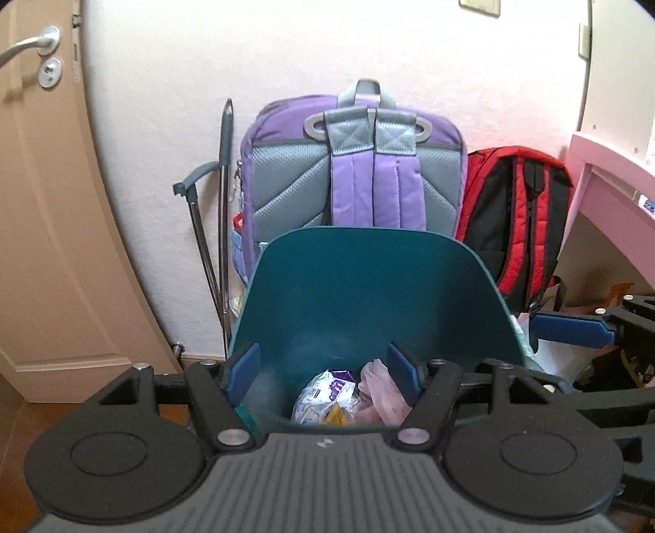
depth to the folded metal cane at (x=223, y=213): 532 mm
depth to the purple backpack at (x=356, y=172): 346 mm
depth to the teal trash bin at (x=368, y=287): 377 mm
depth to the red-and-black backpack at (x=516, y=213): 482 mm
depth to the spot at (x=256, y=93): 447 mm
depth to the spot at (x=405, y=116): 318 mm
